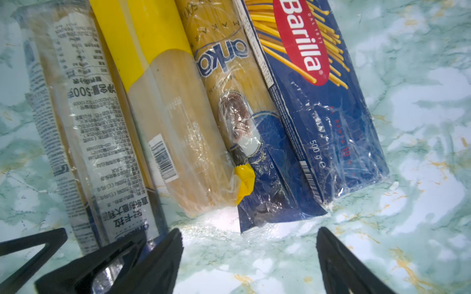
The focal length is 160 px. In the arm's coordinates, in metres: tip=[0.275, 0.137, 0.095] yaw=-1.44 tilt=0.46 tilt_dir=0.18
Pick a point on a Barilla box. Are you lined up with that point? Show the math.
Barilla box: pixel (292, 29)
Going straight down, the gripper lands at: (248, 201)
Gap right in the picture ≈ 0.035 m
Gap up in the picture ≈ 0.135 m
Picture right, in the arm's axes = (cos(yaw), sin(yaw)) = (cos(-1.44), sin(-1.44)) = (0.130, -0.991)
Picture up, in the arm's axes = (-sin(yaw), cos(yaw)) = (0.991, 0.130)
Move = gap right · picture right + gap up · picture up = 0.035 · (0.130, -0.991) + 0.135 · (0.991, 0.130) = (0.138, -0.017) m
Target = tip + move = (0.275, 0.137) + (0.138, -0.017) = (0.413, 0.120) m
Distance to move = √(0.138² + (-0.017)²) = 0.139 m
Lined up (within 0.02 m)? 0.139 ≥ 0.02, so no
